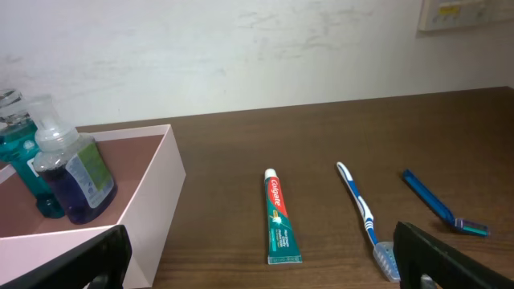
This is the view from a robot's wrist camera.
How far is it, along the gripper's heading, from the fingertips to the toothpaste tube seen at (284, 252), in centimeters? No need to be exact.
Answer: 13 cm
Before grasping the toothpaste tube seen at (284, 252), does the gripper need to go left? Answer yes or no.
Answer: No
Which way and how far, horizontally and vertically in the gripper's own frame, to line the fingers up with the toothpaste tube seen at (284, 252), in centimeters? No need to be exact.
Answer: 3 cm right, 14 cm down
